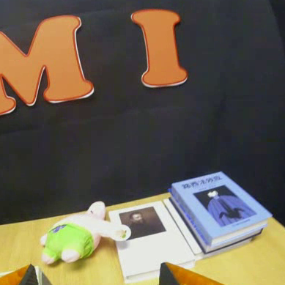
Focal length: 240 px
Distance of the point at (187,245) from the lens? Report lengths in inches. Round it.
20 inches, roughly.

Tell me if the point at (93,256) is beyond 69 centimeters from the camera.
no

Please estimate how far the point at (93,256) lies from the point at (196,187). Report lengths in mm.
It comes to 337 millimeters.

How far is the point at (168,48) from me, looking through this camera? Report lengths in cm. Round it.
Maybe 74 centimeters.

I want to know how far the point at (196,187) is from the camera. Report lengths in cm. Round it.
63 centimeters, roughly.

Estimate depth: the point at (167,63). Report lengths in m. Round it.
Approximately 0.75 meters.

